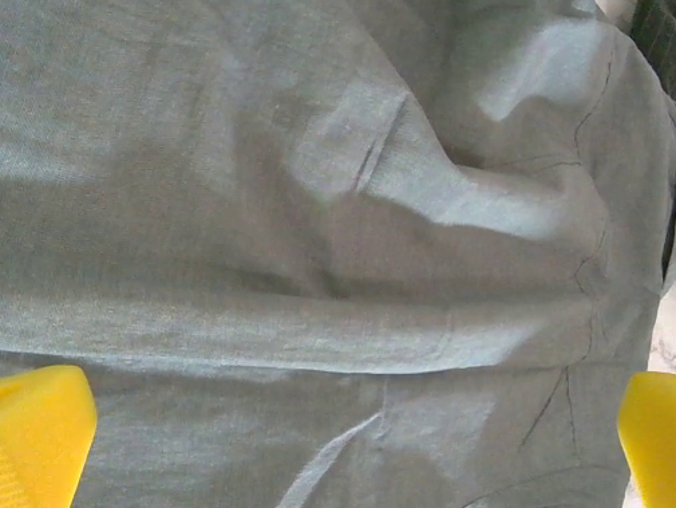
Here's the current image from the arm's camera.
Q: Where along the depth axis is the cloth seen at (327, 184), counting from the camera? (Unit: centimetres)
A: I'd estimate 23.9 cm.
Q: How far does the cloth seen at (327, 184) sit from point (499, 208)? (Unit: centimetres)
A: They're about 9.9 cm apart.
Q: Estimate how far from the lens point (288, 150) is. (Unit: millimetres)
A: The camera is 228 mm from point (288, 150).
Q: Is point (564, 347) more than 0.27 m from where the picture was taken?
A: yes
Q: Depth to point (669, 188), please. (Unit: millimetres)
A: Looks like 376 mm.
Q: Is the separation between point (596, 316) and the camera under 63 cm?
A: yes
